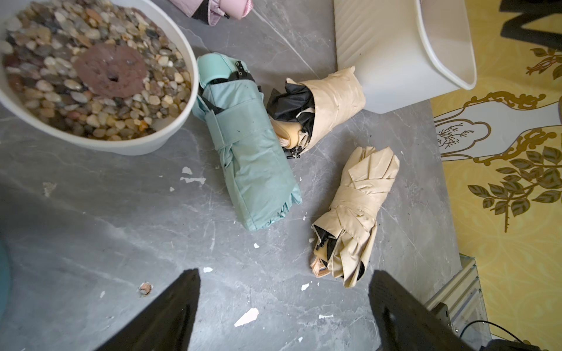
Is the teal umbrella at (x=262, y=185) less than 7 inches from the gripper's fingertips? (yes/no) Yes.
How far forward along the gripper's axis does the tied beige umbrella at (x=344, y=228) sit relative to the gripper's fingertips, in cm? 12.1
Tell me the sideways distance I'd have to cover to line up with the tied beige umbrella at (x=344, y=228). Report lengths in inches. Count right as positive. 3.0
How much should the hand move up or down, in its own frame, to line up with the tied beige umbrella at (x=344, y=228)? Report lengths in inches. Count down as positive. 3.1
